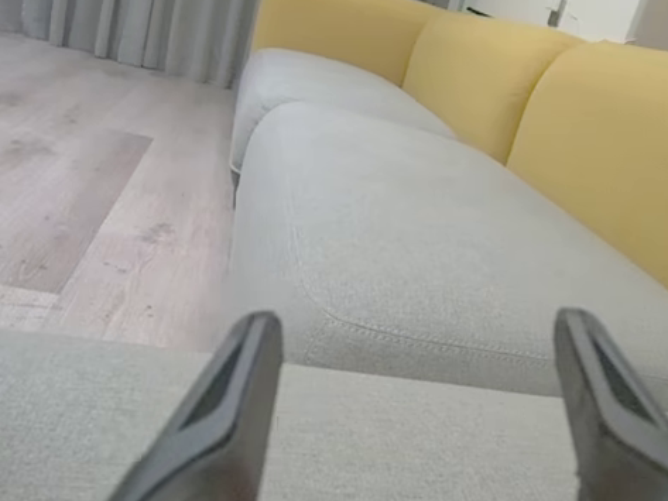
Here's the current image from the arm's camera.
Q: The point at column 228, row 107 and the point at column 189, row 225: which of them is farther from the lens?
A: The point at column 228, row 107 sits farther back.
Q: Which is more close to camera, the point at column 60, row 377 or the point at column 415, row 178?
A: That would be the point at column 60, row 377.
Q: I want to know how far the point at column 485, row 115 is from the camera. (in m)
A: 1.80 metres from the camera.
